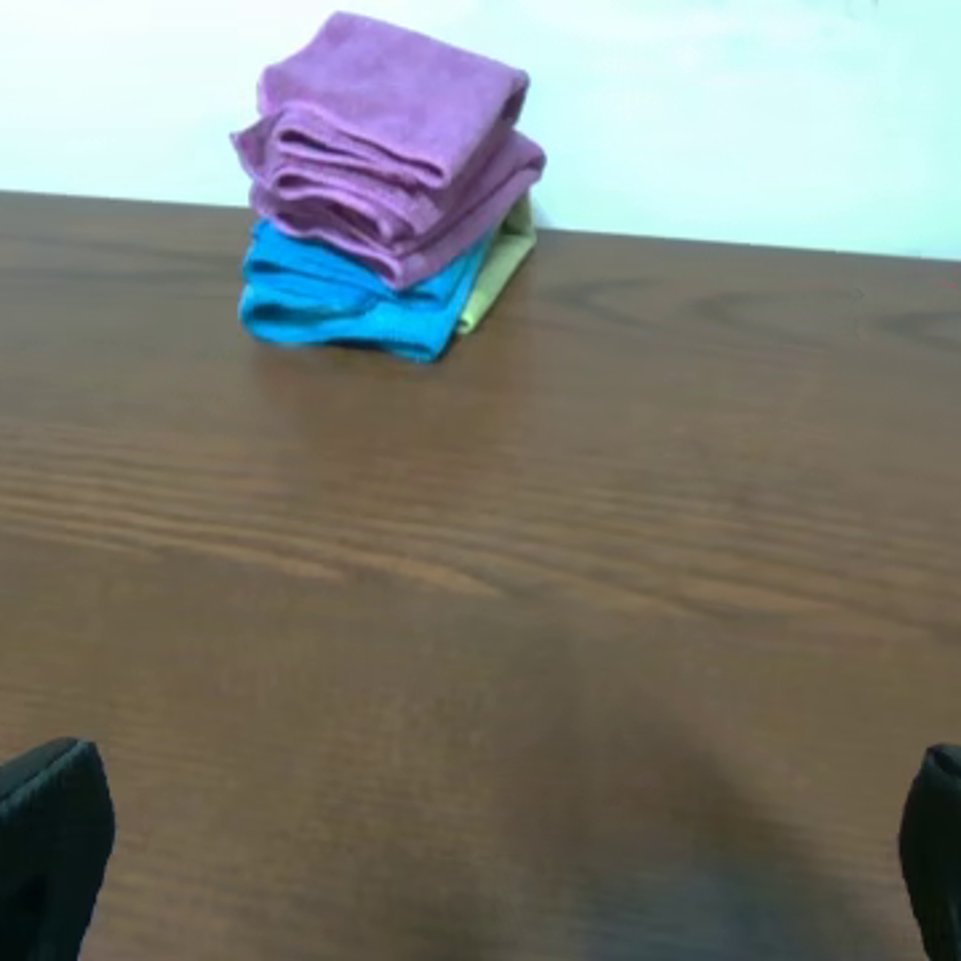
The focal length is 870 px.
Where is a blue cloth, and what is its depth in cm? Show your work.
Pixel: (318, 302)
Edges: (247, 285), (466, 298)
Apparent size = √((466 − 247)² + (298 − 285)²) = 219 px
True size ≈ 11.5 cm
Distance = focal length × true size ÷ apparent size = 870 × 11.5 ÷ 219 = 45.7 cm
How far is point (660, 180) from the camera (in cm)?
60.1
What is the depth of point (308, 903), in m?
0.24
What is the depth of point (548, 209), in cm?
62.0
